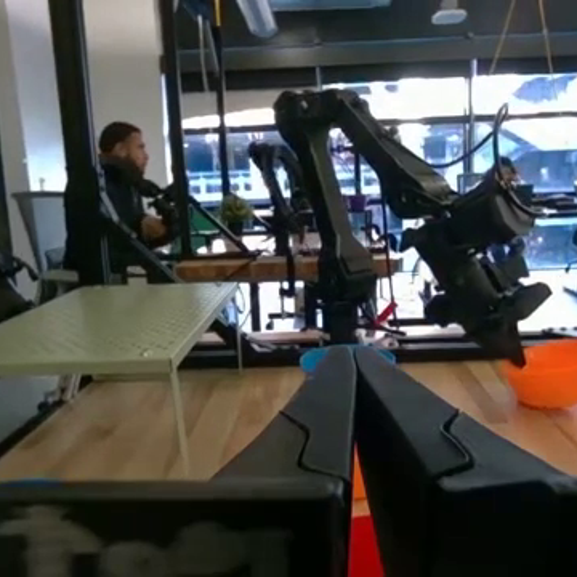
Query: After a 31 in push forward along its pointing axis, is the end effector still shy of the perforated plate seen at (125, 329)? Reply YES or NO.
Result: NO
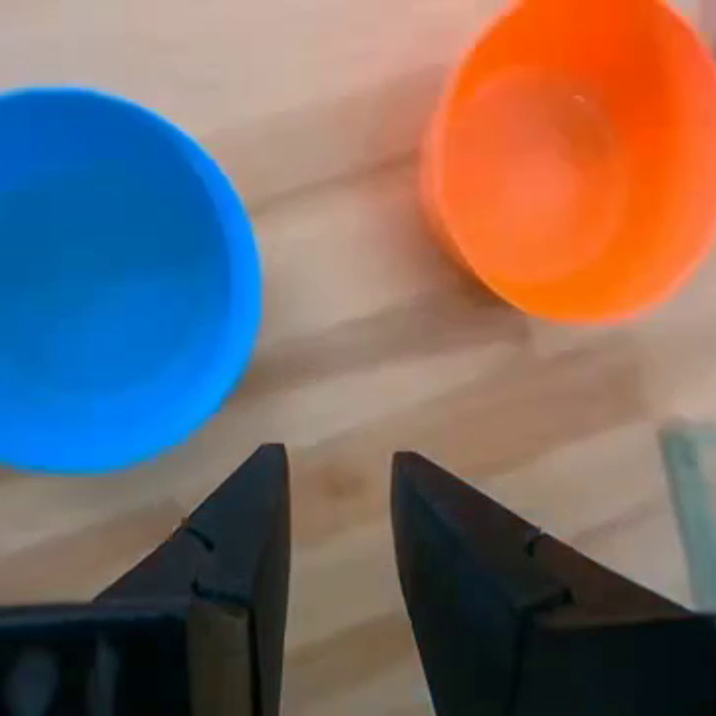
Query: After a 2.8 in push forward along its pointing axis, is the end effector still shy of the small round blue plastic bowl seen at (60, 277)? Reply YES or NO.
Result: YES
